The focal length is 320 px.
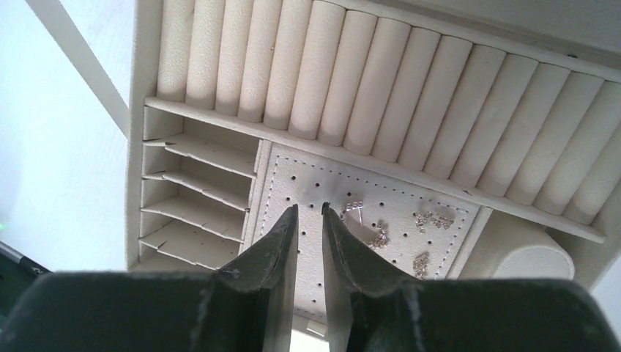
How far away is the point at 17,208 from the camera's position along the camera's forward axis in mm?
298

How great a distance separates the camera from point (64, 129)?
0.258 meters

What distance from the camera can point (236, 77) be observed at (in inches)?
5.93

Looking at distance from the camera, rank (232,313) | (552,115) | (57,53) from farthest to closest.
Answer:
(57,53) → (552,115) → (232,313)

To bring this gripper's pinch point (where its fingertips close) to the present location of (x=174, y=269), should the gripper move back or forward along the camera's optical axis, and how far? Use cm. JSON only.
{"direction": "forward", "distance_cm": 3.9}

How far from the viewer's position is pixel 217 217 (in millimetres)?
179

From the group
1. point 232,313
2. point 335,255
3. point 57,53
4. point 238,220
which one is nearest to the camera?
point 232,313

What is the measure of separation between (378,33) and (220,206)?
0.409 feet

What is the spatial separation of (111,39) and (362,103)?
0.196 m

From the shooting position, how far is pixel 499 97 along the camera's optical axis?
0.134m

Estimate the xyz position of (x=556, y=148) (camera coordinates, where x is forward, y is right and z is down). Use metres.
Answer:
(0.137, 0.107, -0.012)

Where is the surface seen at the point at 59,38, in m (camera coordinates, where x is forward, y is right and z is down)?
(0.103, -0.084, -0.045)

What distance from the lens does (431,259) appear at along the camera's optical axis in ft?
0.516

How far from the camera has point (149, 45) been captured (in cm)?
14.2

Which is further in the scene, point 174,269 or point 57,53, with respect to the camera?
point 57,53

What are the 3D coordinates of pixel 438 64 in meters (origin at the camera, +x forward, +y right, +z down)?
(0.134, 0.053, -0.048)

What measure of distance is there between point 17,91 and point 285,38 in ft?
0.831

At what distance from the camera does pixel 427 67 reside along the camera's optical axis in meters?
0.135

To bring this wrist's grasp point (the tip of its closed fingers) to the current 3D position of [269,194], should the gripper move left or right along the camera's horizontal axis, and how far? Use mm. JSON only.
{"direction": "left", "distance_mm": 21}

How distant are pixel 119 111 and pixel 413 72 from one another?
13.1cm

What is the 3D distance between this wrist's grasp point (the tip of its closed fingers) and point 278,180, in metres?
0.023

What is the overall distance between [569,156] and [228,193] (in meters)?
0.160

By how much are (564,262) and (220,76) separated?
0.177 m

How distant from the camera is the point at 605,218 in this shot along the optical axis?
138 mm

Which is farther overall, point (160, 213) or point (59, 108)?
point (59, 108)

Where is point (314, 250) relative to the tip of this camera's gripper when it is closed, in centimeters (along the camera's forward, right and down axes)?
(1.8, 0.2, 2.3)

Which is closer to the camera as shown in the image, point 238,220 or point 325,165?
point 325,165
